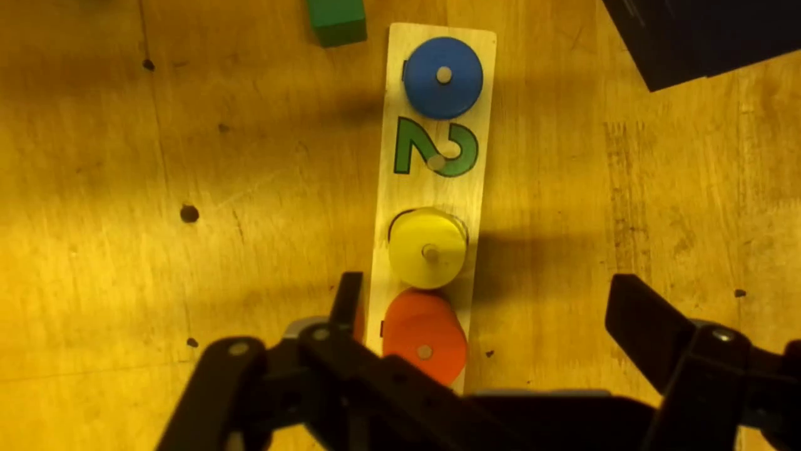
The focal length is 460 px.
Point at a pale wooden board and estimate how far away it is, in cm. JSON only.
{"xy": [413, 190], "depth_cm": 23.8}
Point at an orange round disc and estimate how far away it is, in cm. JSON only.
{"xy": [423, 334], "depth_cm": 20.2}
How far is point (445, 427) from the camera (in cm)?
7.7
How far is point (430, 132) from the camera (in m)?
0.23
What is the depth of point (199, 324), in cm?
24.7
